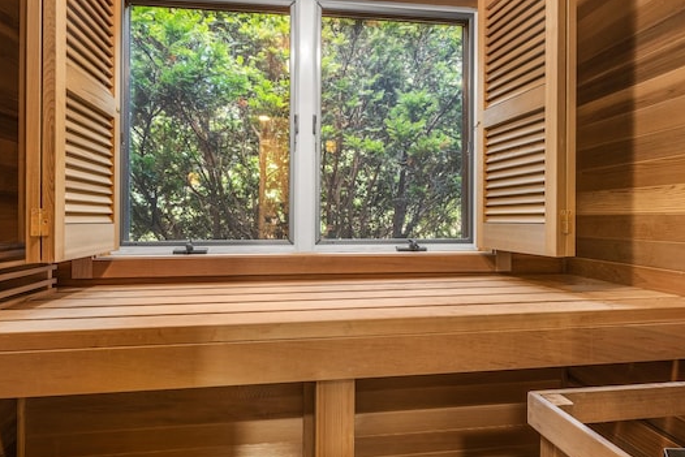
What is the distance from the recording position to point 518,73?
168 centimetres

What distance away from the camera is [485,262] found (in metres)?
1.95

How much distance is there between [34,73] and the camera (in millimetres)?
1137

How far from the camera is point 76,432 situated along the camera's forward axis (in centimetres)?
157

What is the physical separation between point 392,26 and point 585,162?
100 cm

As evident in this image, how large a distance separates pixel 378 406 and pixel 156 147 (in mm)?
1377

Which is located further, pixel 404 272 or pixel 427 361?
pixel 404 272

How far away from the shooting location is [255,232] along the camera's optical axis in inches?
76.7

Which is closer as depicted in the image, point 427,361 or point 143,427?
point 427,361

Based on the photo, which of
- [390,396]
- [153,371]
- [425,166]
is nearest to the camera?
[153,371]

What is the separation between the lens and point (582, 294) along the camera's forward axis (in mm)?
1510

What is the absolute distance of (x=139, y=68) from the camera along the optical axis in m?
1.88

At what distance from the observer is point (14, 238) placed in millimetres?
1583

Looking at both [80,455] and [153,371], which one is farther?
[80,455]

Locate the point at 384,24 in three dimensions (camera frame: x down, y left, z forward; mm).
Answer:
(-908, -185, 2072)

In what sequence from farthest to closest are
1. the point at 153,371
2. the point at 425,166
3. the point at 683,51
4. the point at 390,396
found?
1. the point at 425,166
2. the point at 390,396
3. the point at 683,51
4. the point at 153,371

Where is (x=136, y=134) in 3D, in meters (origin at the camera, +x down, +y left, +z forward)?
(-0.39, 0.86, 1.87)

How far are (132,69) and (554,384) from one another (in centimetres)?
221

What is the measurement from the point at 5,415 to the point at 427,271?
164 centimetres

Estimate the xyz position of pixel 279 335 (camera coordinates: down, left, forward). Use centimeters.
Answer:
(27, 16, 112)

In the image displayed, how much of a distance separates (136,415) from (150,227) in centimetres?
74

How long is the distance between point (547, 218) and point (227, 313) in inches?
41.5

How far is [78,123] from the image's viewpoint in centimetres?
134
